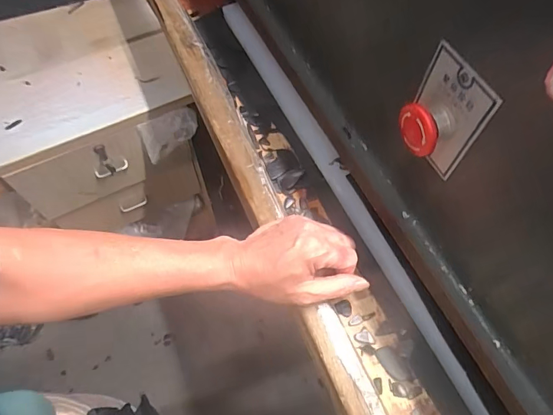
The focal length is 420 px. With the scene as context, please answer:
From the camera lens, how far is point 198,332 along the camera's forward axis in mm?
1331

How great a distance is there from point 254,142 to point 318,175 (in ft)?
0.318

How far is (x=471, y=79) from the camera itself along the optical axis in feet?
0.890

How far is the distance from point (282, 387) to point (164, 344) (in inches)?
15.30

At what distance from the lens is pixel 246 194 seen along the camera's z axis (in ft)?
1.579

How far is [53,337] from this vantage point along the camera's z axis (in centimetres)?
129.9

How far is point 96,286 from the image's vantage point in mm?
366

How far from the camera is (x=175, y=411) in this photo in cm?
123.9

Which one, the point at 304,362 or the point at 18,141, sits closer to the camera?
the point at 18,141

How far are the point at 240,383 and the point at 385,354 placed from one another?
0.966 metres

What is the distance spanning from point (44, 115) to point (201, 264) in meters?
0.625

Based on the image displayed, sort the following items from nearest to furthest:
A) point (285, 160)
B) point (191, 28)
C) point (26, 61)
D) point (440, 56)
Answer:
point (440, 56) → point (285, 160) → point (191, 28) → point (26, 61)

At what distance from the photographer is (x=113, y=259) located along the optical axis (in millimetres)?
374

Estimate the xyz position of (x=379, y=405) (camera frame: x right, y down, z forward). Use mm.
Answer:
(92, 177, 376)

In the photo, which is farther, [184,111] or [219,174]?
[219,174]

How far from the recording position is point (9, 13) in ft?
2.493

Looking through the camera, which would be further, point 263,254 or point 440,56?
point 263,254

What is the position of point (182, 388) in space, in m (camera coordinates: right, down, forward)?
(-0.285, 0.548, 1.272)

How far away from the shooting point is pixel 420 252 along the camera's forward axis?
39.4 centimetres

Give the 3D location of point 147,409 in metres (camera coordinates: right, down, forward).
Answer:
(-0.150, 0.236, 0.490)

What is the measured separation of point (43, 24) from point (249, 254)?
34.49 inches

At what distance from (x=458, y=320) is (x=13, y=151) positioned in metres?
0.790

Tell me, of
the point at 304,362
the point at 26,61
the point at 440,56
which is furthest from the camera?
the point at 304,362
